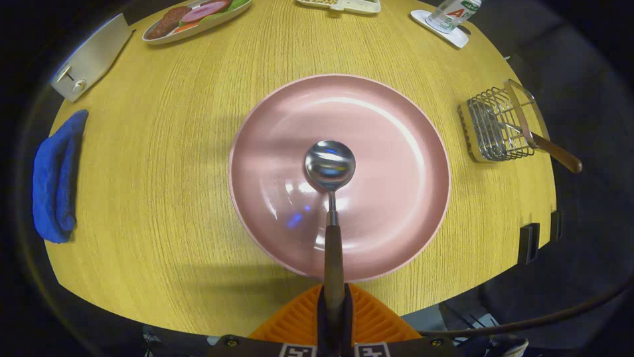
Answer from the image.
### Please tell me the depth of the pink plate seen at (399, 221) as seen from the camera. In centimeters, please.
19 centimeters

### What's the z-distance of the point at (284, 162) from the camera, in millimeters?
184 millimeters

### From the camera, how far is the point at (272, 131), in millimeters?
183 millimeters

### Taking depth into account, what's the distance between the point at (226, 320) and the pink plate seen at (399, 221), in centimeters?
21 centimeters

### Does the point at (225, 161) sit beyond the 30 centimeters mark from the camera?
no

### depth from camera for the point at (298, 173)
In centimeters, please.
18 centimeters

